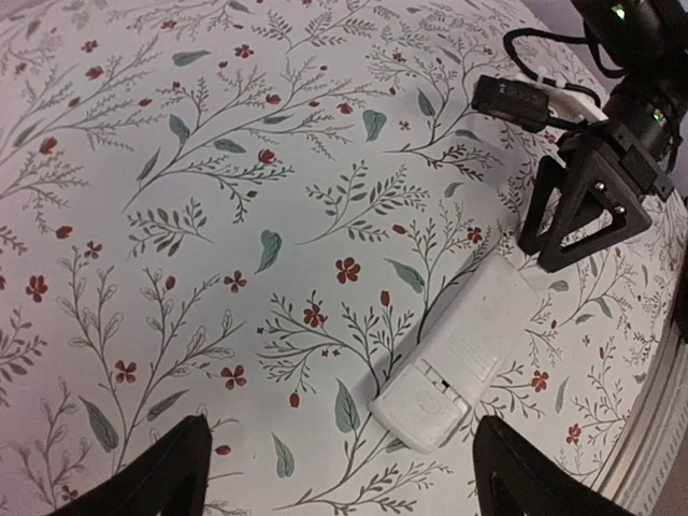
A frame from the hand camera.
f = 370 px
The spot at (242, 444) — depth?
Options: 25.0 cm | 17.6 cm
17.6 cm
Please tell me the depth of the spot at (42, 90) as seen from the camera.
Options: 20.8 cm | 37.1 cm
20.8 cm
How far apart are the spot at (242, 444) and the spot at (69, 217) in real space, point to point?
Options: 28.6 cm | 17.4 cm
17.4 cm
